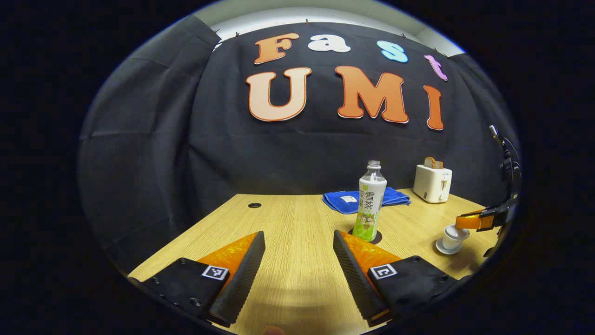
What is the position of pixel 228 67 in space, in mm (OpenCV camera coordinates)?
(-410, -682, 593)

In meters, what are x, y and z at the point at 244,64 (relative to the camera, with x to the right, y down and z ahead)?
(-0.309, -0.682, 0.594)

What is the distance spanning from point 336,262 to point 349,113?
0.655 meters

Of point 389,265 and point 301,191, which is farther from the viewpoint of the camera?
point 301,191

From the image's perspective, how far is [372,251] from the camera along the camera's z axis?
0.098 meters

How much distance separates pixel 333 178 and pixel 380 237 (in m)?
0.419

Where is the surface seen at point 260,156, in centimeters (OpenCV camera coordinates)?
(-18.3, -7.6, 69.1)

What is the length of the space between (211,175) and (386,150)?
92.2 cm

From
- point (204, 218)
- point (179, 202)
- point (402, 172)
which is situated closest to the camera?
point (204, 218)

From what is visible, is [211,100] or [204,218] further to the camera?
[211,100]

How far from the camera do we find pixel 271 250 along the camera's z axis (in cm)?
30.4

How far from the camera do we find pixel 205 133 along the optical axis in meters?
0.648

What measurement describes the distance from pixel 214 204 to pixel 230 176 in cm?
21.1

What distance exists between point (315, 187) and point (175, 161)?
731mm

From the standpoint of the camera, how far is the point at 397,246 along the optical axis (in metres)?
0.263

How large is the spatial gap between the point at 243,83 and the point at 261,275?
0.883 m

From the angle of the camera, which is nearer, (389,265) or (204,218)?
(389,265)

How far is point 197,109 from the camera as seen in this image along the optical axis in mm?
619

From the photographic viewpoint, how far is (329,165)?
0.692 metres

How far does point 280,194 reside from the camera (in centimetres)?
73.3

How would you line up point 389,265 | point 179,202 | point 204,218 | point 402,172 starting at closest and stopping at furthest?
point 389,265 → point 204,218 → point 179,202 → point 402,172

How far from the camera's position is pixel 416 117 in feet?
1.909

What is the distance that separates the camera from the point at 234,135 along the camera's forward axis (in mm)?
667
